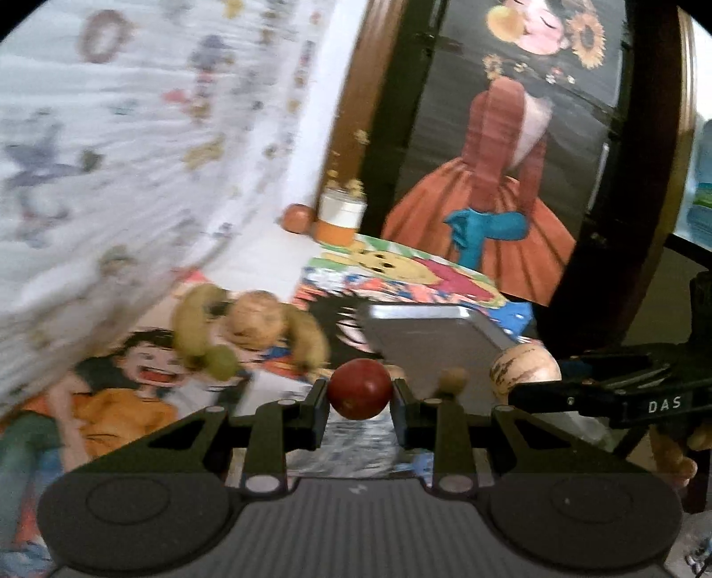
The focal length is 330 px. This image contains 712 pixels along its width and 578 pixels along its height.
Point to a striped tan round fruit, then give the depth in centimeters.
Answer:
(255, 320), 26.6 centimeters

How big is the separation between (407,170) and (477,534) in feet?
2.968

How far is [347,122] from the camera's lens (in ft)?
1.995

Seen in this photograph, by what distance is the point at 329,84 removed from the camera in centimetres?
57.8

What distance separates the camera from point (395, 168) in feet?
2.760

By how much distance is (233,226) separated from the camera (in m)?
0.389

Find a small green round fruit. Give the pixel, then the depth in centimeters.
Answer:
(220, 362), 23.3 centimeters

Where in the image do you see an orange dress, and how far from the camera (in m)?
[494,187], 0.832 m

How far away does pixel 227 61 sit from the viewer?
217 mm

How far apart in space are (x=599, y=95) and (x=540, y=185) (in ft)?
1.324

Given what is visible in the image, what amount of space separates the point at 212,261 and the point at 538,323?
39.26 inches

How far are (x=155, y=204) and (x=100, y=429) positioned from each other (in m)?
0.169

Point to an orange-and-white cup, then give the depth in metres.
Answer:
(340, 218), 0.595 metres

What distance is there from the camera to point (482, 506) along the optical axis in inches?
2.01

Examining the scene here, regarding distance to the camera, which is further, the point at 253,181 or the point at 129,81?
the point at 253,181

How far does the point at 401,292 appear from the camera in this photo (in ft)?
1.568

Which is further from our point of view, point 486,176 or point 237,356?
point 486,176

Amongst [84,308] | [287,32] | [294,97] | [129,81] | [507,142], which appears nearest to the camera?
[129,81]

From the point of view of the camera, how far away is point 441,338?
0.395 meters

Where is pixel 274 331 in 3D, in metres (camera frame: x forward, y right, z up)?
(0.277, -0.072, -0.020)

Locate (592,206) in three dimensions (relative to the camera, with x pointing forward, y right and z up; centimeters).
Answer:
(80.9, 73.1, 31.7)

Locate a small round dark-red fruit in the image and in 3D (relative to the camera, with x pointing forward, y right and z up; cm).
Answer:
(360,389), at (13.8, 0.1, -3.5)
